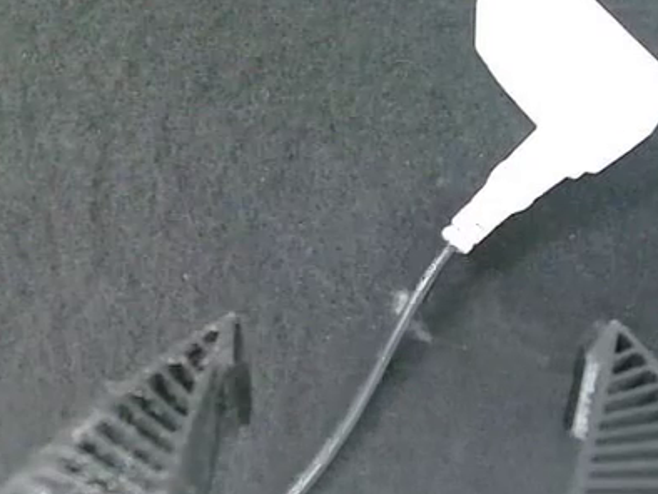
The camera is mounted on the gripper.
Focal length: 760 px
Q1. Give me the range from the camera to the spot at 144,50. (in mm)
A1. Roughly 219mm

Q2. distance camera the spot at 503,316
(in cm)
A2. Roughly 19.5cm

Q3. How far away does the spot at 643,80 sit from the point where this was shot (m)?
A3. Roughly 0.179m

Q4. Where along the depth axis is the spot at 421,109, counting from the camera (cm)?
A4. Roughly 20.8cm

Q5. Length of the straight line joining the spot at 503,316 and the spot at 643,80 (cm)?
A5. Roughly 6.5cm

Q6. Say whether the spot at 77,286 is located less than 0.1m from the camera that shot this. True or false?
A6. False

